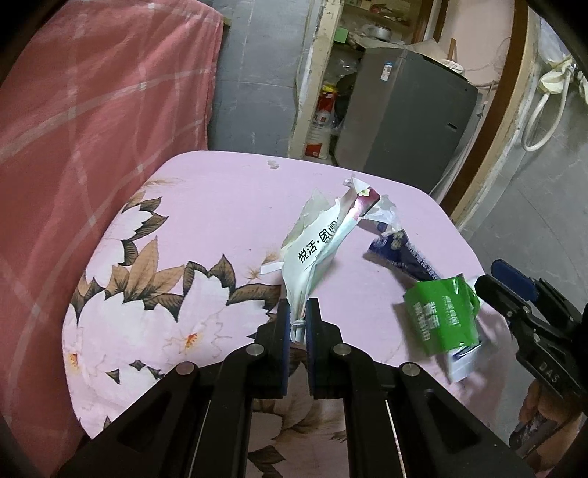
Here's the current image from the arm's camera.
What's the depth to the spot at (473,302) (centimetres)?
13.3
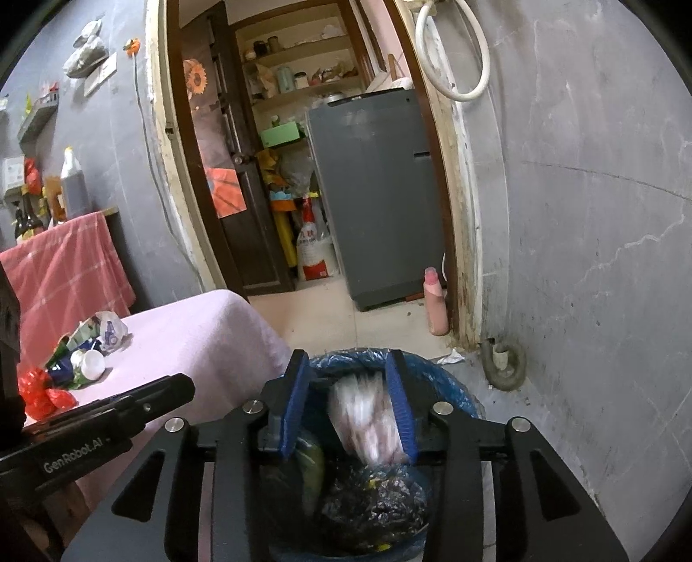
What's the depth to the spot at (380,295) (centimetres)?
111.1
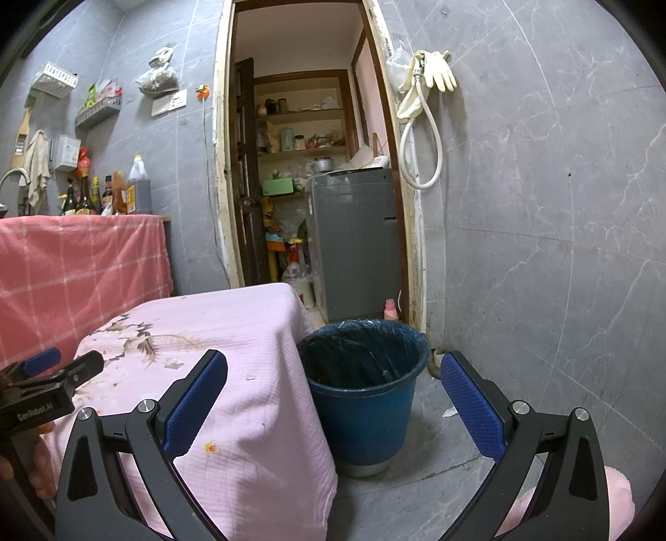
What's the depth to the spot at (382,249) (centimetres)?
132.6
